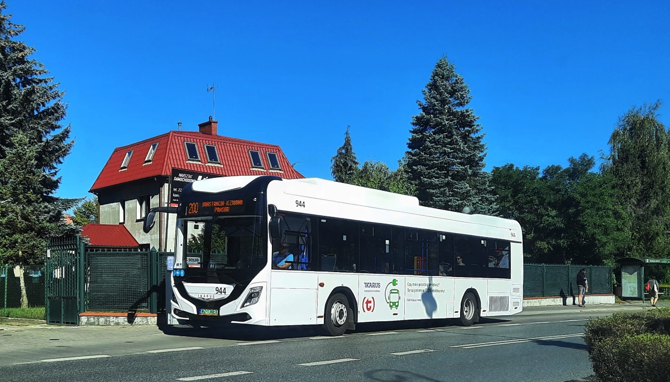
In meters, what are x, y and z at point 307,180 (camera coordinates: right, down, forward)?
(-0.58, -0.23, 14.85)

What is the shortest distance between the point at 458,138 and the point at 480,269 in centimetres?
2079

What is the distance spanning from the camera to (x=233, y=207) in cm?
1353

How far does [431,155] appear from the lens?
3988 cm

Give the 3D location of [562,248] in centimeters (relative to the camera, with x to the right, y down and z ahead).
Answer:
(1505, 384, 4581)

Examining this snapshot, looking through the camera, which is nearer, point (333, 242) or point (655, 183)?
point (333, 242)

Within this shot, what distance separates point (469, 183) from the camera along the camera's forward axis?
1588 inches

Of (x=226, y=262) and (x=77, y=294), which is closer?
(x=226, y=262)

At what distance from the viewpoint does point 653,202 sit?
4762 centimetres

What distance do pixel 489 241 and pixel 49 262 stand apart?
1214 centimetres

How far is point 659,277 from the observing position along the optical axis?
151 feet

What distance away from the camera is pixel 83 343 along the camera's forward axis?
13.1m

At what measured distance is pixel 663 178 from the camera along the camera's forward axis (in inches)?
1884

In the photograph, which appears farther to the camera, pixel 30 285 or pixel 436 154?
pixel 436 154

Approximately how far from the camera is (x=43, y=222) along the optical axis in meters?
27.1

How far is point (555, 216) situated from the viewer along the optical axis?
149 feet

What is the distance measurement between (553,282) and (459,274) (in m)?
16.8

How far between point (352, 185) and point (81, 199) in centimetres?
1721

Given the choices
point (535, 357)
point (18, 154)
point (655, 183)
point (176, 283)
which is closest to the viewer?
point (535, 357)

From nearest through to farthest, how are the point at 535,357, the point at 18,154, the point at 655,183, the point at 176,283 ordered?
1. the point at 535,357
2. the point at 176,283
3. the point at 18,154
4. the point at 655,183

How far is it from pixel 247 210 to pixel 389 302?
15.8 feet

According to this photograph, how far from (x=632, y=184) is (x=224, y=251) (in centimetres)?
4150

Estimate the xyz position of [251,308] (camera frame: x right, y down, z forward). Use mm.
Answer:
(-1556, 2197, 12914)
